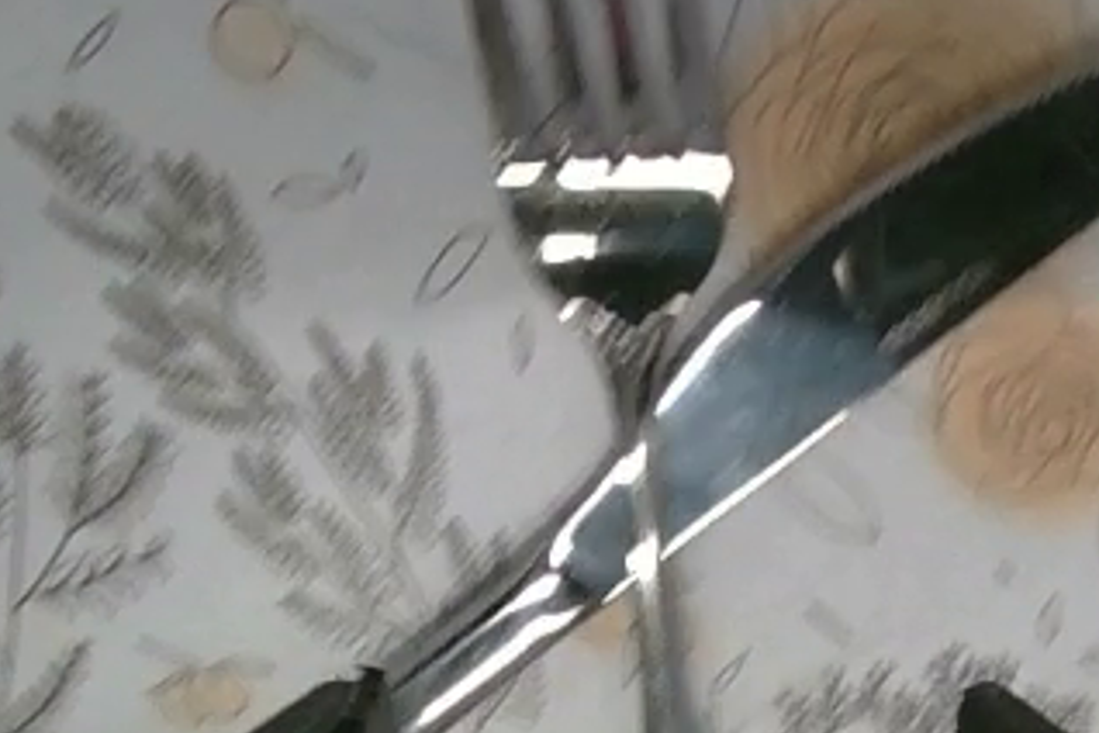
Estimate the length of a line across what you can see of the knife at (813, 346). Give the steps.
True size: about 2.2 cm
Opposite edges: (754, 269), (855, 400)
Size in the image = sqrt((855 - 754)^2 + (400 - 269)^2) = 165 px
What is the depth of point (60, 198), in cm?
17.9
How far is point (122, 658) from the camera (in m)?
0.217
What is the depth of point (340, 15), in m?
0.167
